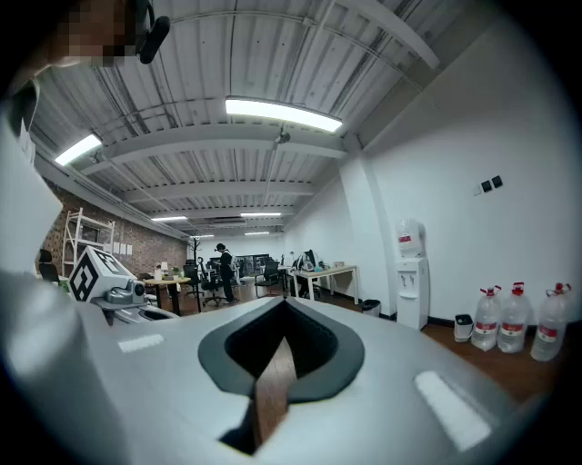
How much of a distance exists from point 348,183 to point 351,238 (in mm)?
1075

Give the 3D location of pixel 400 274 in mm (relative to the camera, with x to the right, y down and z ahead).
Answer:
(1331, 534, 1301)

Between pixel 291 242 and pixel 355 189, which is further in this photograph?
pixel 291 242

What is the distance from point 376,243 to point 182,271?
3.744 meters

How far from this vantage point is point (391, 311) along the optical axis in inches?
56.43

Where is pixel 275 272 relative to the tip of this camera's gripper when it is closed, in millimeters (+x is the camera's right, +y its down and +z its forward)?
(-296, 1145, 3551)

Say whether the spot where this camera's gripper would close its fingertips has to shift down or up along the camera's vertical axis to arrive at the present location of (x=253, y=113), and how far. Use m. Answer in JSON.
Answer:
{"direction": "up", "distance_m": 1.183}

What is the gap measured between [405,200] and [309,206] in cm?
298.9

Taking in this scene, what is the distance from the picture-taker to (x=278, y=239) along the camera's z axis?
606.8 centimetres

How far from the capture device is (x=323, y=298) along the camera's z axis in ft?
9.886

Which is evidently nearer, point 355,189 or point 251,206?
point 355,189

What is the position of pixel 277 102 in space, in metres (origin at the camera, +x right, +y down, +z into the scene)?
(-0.084, -1.174, 0.998)

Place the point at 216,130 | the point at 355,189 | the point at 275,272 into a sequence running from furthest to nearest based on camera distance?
the point at 275,272 → the point at 355,189 → the point at 216,130

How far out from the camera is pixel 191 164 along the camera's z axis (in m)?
2.341

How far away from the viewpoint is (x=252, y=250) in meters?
5.734

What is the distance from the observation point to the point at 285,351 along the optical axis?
1.258 meters

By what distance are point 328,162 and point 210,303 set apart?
4577 millimetres

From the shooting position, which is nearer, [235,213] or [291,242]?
[235,213]

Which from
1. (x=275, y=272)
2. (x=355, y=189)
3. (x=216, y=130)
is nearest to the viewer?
(x=216, y=130)

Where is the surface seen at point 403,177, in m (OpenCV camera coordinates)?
(1.524, -0.680, 1.424)

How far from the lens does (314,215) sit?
4.047 m

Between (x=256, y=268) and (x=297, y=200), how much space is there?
325.6cm

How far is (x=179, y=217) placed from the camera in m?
3.444

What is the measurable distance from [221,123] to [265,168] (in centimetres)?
141.1

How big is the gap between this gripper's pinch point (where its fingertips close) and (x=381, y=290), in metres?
2.155

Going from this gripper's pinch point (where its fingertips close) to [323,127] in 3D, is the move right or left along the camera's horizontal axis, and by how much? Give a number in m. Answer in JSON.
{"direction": "right", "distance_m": 0.419}

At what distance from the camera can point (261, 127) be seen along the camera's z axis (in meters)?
1.756
